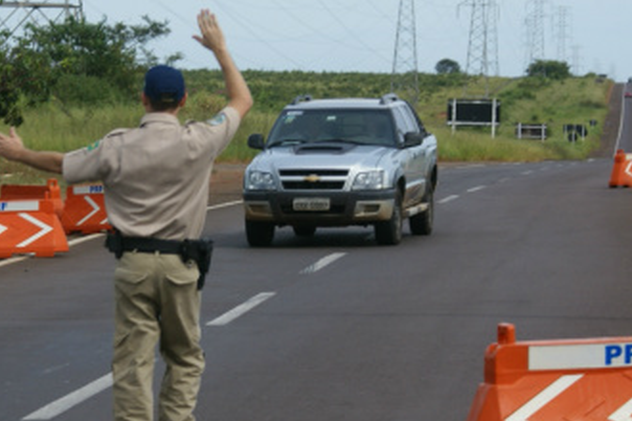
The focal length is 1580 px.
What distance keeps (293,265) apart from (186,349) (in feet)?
34.4

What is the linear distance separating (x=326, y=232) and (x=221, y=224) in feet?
6.78

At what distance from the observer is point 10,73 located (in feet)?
97.7

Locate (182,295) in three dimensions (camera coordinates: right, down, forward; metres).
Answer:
(-0.59, 0.38, 7.00)

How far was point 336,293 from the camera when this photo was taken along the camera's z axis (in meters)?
14.8

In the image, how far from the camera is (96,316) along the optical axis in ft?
42.7

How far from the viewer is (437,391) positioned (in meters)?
9.62

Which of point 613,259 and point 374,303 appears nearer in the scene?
point 374,303

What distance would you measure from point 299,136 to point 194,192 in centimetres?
1391

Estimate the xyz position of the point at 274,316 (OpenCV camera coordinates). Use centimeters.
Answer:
(-34, 88, 1311)

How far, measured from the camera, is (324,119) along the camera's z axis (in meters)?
21.1

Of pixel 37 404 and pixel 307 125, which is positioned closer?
pixel 37 404

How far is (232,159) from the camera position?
51.1 metres

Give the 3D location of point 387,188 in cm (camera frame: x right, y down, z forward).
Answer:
(89, -27, 1958)

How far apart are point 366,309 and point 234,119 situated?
6587mm

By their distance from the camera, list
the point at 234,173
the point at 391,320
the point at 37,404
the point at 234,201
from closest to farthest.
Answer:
the point at 37,404
the point at 391,320
the point at 234,201
the point at 234,173

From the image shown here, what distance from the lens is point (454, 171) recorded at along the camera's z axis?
5018 centimetres

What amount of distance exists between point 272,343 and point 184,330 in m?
4.59

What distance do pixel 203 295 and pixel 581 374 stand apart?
771 centimetres

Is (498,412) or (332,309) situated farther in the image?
(332,309)

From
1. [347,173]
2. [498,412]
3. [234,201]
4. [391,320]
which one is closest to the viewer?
[498,412]

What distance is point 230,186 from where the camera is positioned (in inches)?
1411

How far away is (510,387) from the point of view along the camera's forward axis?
23.1 feet
